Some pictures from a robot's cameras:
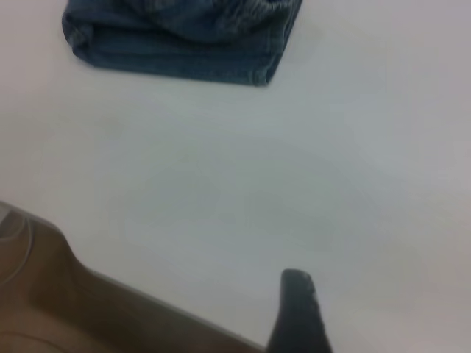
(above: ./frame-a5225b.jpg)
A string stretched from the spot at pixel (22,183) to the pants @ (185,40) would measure 246 mm.
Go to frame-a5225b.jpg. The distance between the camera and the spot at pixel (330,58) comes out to 548 mm.
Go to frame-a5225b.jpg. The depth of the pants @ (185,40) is 541 mm.
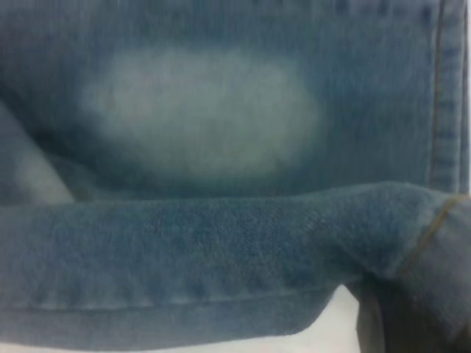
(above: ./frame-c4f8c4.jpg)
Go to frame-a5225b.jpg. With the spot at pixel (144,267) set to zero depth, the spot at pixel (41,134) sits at 76 mm.
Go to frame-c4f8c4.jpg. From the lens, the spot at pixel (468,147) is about 298 mm away.
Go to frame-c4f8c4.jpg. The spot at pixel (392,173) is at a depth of 302 mm.
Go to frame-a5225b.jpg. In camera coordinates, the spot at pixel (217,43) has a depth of 535 mm.
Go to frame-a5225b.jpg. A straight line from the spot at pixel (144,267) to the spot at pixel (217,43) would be 279 mm long.
